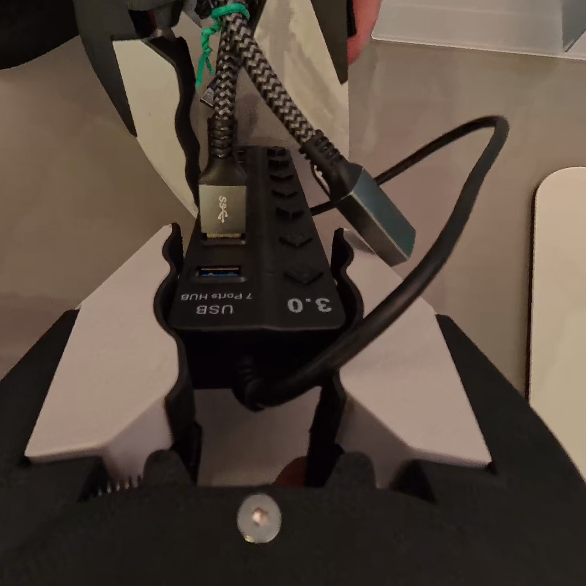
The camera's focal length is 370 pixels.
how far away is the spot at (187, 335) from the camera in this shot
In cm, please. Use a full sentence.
From the viewpoint of this photo, the spot at (187, 335) is 8.7 centimeters away.
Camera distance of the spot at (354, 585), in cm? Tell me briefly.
The spot at (354, 585) is at a depth of 4.8 centimeters.
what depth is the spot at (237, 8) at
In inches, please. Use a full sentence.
From the lens, the spot at (237, 8) is about 3.7 inches away.
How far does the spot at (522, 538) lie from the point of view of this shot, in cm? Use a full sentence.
Seen from the camera, the spot at (522, 538) lies at a depth of 5.8 centimeters.
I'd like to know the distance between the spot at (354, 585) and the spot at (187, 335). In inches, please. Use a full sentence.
The direct distance between the spot at (354, 585) and the spot at (187, 335) works out to 2.3 inches.
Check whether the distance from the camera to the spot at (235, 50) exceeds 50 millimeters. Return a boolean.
True
